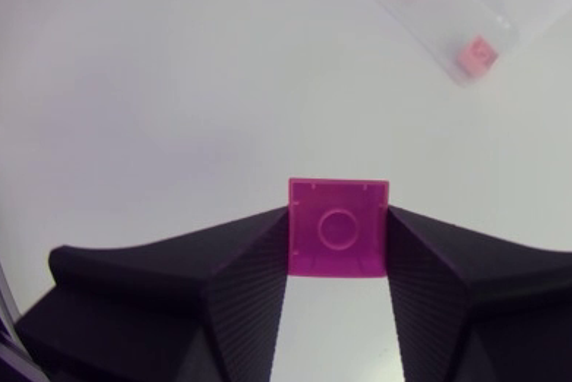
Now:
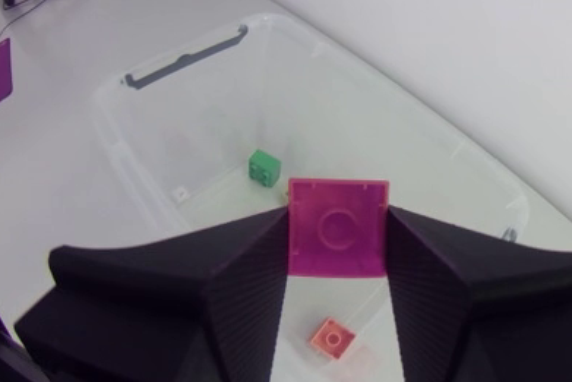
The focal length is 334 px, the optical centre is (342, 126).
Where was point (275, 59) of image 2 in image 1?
out of view
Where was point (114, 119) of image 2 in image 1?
out of view
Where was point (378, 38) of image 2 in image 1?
out of view
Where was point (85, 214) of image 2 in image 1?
out of view
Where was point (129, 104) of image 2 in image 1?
out of view
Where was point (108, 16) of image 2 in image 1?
out of view
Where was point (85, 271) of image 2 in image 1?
on the gripper
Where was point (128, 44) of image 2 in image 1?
out of view
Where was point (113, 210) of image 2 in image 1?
out of view
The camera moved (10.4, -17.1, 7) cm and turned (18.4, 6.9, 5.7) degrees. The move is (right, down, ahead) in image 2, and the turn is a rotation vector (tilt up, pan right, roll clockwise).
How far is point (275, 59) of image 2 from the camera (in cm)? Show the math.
Match in image 1: out of view, so can't triangulate
Estimated depth ≈ 31.0 cm
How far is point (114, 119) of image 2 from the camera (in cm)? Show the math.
Match in image 1: out of view, so can't triangulate
Estimated depth ≈ 18.5 cm
